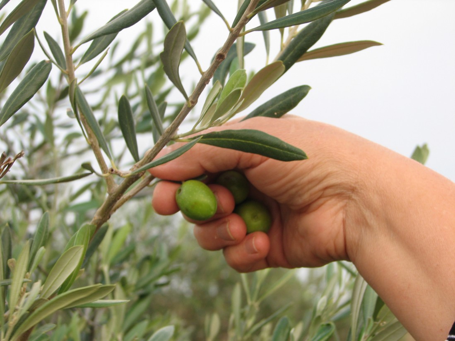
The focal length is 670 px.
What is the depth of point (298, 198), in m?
0.381
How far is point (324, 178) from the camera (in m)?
0.370
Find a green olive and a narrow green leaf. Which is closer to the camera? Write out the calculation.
Green olive: at (196, 200), depth ≈ 35.3 cm
Narrow green leaf: at (253, 143), depth ≈ 29.4 cm
Compare the depths: 29.4 < 35.3
Closer to the camera: narrow green leaf
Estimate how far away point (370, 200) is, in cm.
36.0
